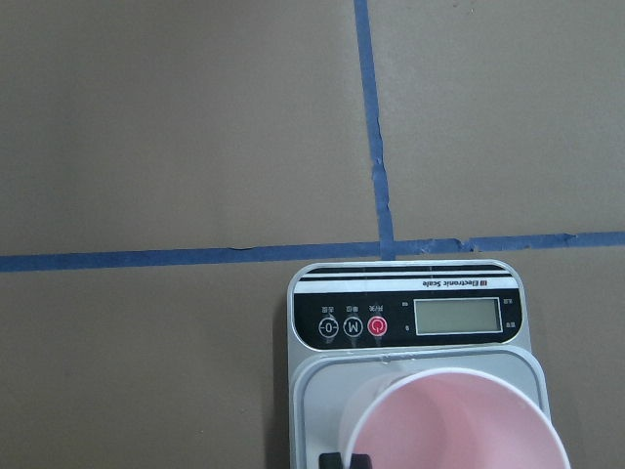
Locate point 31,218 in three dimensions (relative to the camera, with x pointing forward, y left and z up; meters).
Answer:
(0.282, 0.175, 0.012)

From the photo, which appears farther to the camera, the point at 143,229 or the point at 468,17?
the point at 468,17

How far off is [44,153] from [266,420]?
21.9 cm

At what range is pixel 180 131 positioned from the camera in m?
0.303

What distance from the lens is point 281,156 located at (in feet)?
1.008

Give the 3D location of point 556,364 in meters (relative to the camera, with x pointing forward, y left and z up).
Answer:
(0.299, -0.160, -0.084)

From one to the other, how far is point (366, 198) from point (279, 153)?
0.217 ft

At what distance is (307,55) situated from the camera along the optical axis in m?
0.324

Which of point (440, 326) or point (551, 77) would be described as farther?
point (551, 77)

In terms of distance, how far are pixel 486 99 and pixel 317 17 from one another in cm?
13.7

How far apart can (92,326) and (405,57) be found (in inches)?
11.00

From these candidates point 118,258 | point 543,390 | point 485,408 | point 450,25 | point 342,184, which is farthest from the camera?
point 450,25

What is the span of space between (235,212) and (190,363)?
0.098m

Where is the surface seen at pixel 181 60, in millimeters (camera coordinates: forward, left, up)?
(314, 91, 122)

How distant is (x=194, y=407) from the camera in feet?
0.883

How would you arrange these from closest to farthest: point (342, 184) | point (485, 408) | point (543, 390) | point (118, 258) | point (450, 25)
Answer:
point (485, 408), point (543, 390), point (118, 258), point (342, 184), point (450, 25)

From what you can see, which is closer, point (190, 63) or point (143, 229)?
point (143, 229)

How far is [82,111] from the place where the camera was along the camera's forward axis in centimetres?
29.9

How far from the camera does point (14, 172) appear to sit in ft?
0.941

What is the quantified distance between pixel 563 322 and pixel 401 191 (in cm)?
14.0

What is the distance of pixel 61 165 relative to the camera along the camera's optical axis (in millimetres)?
291

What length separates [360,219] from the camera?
304 millimetres

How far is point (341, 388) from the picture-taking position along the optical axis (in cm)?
24.7
